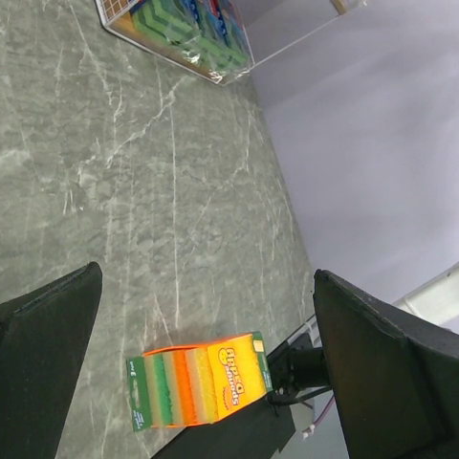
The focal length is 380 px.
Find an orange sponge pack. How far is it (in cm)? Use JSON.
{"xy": [182, 386], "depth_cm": 36.3}
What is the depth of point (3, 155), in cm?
32.3
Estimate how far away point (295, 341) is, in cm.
67.4
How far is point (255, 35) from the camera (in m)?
0.914
